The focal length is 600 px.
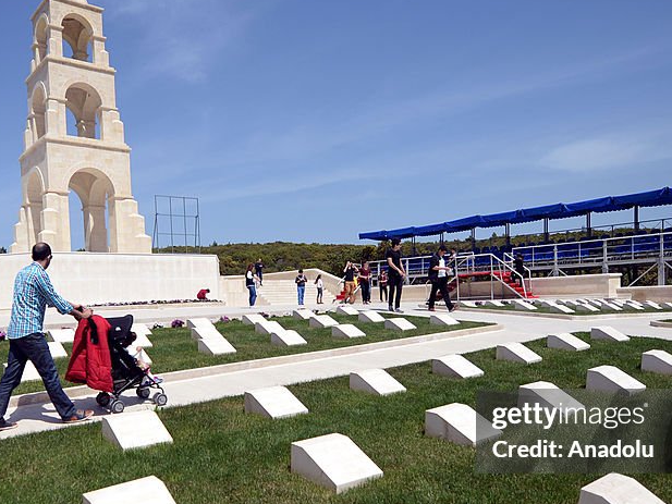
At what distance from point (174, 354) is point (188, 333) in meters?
2.64

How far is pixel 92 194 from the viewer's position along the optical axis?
35.5 meters

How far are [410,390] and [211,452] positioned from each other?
301 cm

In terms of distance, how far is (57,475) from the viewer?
188 inches

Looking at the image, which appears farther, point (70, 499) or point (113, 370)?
point (113, 370)

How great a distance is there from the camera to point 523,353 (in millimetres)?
9386

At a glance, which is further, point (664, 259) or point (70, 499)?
point (664, 259)

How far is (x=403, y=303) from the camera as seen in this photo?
29.1m

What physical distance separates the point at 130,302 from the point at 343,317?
16.2 metres

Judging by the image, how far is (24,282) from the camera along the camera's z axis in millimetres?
6212

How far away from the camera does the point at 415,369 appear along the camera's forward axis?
8778 millimetres

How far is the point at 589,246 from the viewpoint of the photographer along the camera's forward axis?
31.3 m

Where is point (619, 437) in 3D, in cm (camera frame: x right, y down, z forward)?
(266, 174, 540)

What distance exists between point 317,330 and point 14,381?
25.1 ft

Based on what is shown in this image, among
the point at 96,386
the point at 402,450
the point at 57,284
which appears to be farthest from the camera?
the point at 57,284

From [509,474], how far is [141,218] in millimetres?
30640

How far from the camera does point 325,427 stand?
590 centimetres

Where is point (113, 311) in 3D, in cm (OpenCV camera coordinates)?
(-868, 242, 2402)

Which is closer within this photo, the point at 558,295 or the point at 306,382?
the point at 306,382

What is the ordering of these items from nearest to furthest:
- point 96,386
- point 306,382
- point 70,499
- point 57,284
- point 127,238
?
point 70,499
point 96,386
point 306,382
point 57,284
point 127,238

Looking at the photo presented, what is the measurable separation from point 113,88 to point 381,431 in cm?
3256

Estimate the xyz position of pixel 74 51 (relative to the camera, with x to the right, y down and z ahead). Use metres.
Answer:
(-14.44, -10.97, 35.36)

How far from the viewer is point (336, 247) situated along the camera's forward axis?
70.2 metres
